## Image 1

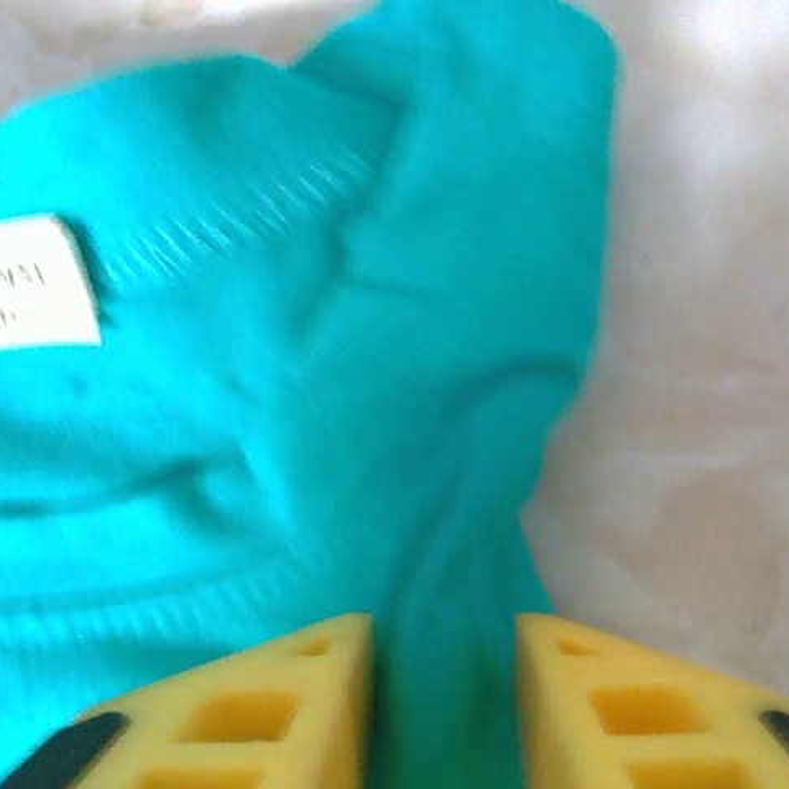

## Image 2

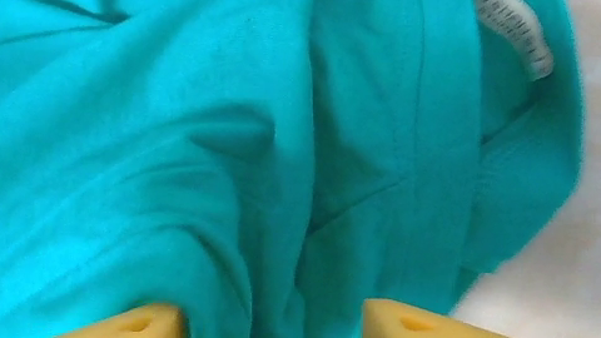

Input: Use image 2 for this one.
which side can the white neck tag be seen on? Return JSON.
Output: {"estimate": "right"}
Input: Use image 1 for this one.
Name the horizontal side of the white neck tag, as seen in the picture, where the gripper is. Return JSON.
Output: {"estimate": "right"}
